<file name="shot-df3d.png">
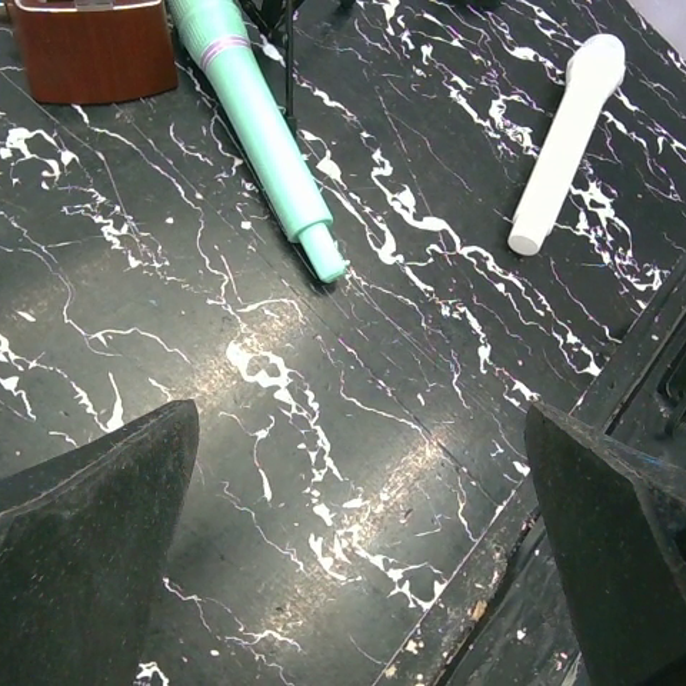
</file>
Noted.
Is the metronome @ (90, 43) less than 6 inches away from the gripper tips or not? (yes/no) No.
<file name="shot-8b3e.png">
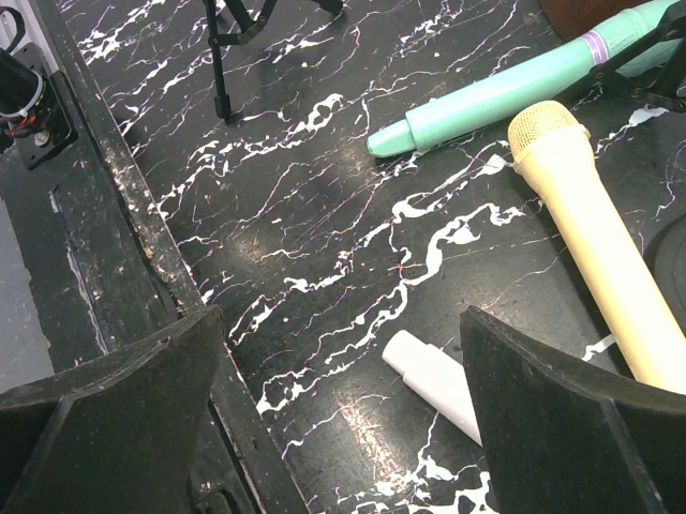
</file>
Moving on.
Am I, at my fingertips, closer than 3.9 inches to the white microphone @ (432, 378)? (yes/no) No.
